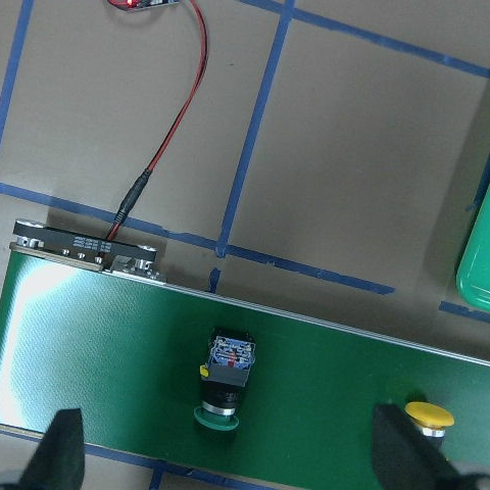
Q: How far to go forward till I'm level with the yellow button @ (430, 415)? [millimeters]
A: 241 millimeters.
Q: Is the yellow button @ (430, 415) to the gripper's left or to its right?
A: Right.
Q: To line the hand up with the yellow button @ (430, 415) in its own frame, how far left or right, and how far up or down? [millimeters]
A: 198 millimeters to the right, then 118 millimeters down.
